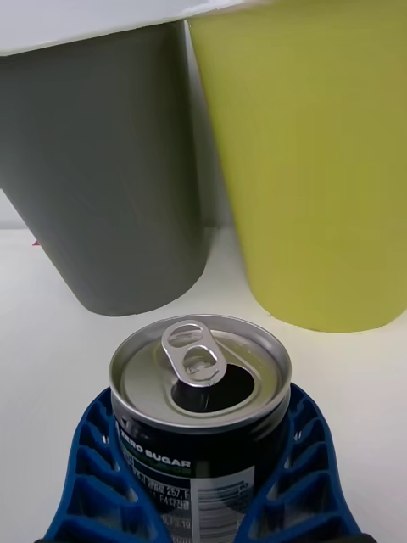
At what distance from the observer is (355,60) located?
0.143 m

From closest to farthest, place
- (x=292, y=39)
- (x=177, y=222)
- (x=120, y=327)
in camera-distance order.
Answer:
(x=292, y=39) → (x=177, y=222) → (x=120, y=327)

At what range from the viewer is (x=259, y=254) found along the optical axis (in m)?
0.263

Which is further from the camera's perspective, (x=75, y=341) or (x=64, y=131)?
(x=75, y=341)

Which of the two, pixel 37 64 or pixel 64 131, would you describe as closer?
pixel 37 64

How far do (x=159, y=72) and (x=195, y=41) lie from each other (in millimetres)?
41

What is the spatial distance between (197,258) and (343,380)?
0.599 ft

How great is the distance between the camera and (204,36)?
177 mm

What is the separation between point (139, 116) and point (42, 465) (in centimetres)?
24.9

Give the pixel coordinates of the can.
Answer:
(198, 385)

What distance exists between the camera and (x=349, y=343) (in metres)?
0.267

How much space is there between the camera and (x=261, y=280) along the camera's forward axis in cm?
28.6

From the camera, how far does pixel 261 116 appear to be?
18.0 cm

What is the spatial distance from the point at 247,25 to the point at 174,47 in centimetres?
9.3

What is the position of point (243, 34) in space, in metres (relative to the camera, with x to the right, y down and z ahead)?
(0.021, -0.113, 0.155)

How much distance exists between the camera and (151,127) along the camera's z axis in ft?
0.777

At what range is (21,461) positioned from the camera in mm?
233

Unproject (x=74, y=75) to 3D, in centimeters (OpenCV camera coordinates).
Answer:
(-7.4, -11.6, 19.3)
